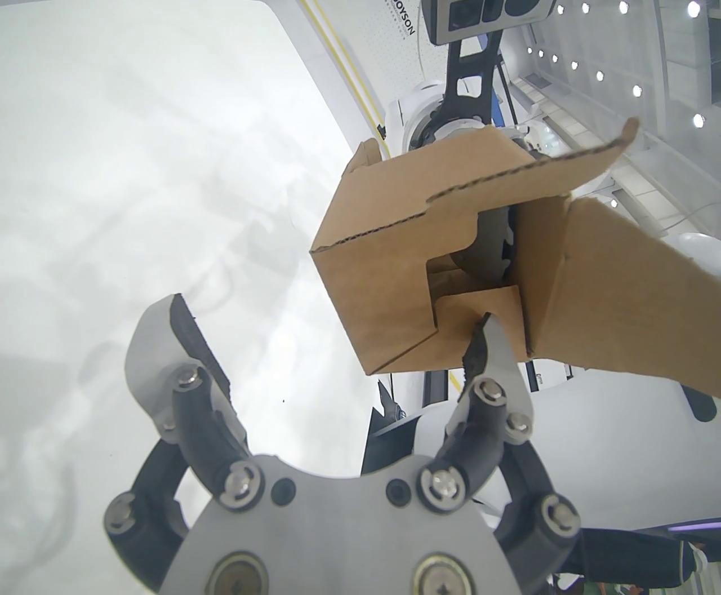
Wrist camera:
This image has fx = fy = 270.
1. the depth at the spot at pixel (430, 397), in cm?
207.7 cm
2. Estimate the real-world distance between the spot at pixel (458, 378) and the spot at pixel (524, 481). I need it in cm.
298.2 cm
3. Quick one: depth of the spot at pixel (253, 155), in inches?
13.9 in
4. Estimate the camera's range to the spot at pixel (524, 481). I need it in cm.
7.0 cm
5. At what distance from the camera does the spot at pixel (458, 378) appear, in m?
2.736 m
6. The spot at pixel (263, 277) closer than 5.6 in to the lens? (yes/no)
No
